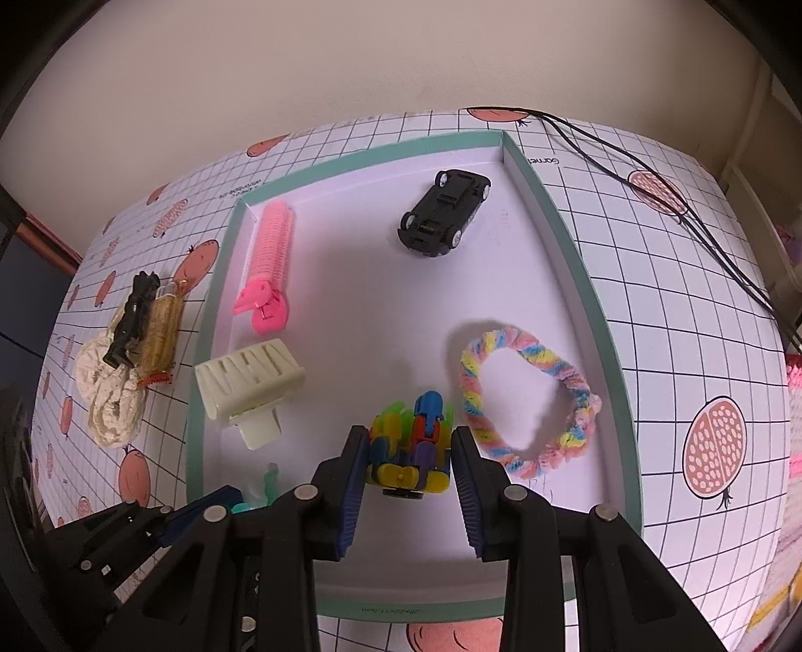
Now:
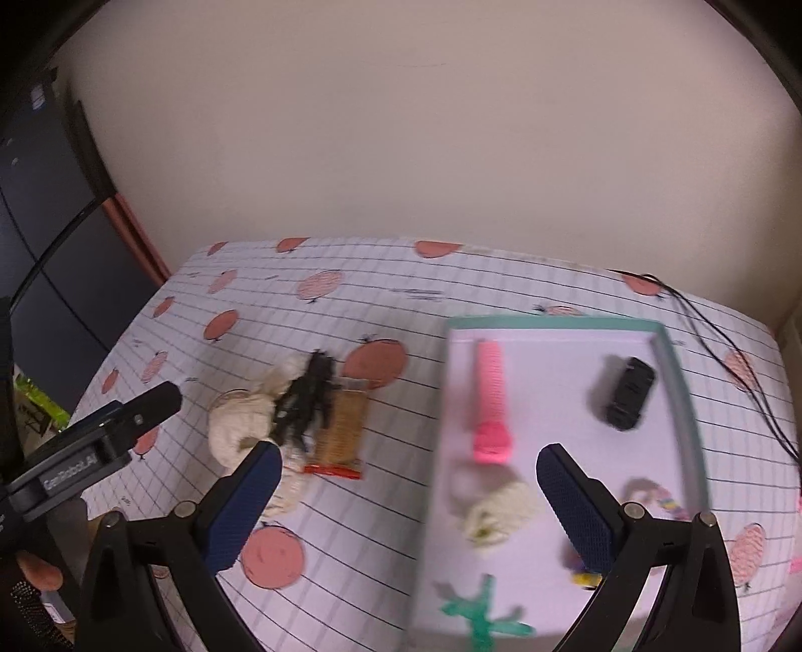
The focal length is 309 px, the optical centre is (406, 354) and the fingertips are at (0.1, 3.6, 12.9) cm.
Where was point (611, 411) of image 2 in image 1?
[413, 232]
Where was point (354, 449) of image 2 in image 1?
[165, 352]
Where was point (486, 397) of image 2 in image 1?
[258, 260]
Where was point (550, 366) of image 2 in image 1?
[351, 211]
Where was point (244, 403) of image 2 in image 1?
[93, 342]
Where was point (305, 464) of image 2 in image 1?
[137, 380]
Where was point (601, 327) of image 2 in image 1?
[421, 153]
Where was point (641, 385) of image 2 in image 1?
[463, 197]
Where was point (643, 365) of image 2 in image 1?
[466, 175]
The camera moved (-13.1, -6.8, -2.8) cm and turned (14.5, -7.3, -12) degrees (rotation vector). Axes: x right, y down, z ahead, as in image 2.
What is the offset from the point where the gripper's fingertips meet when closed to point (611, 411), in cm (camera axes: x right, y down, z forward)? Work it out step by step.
In image 1: (413, 232)
Lens distortion: too large to triangulate
Estimated depth ≈ 20.5 cm
Right of the camera ≈ 16.5 cm
Down from the camera ≈ 4.6 cm
From the fingertips = (right, down, depth) − fingertips = (16.5, 4.6, 20.5) − (0.1, 3.6, 12.9) = (16.4, 1.0, 7.6) cm
Between the fingers? no
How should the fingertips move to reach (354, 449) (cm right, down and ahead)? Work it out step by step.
In image 1: (165, 352)
Lens distortion: too large to triangulate
Estimated depth ≈ 24.7 cm
Right of the camera ≈ -4.3 cm
Down from the camera ≈ 7.9 cm
From the fingertips = (right, down, depth) − fingertips = (-4.3, 7.9, 24.7) − (0.1, 3.6, 12.9) = (-4.4, 4.3, 11.8) cm
Between the fingers? no
